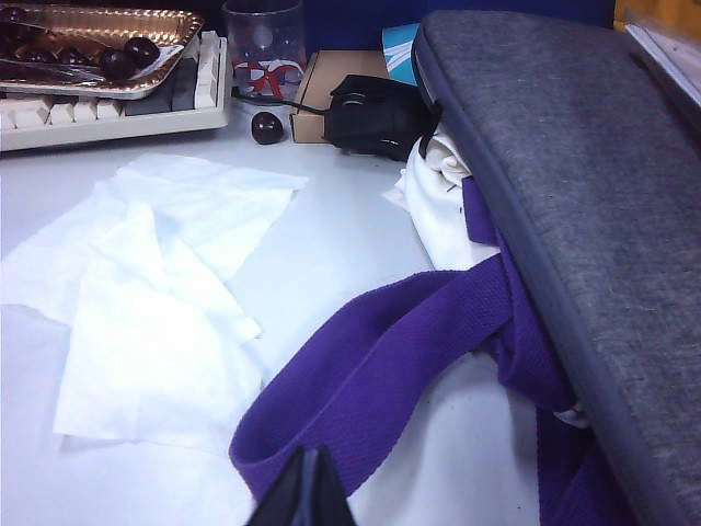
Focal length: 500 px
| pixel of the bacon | no bacon in this image |
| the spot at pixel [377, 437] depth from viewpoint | 19 cm |
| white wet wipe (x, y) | [152, 296] |
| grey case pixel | [570, 197] |
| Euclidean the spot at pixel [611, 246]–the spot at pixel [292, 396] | 15 cm |
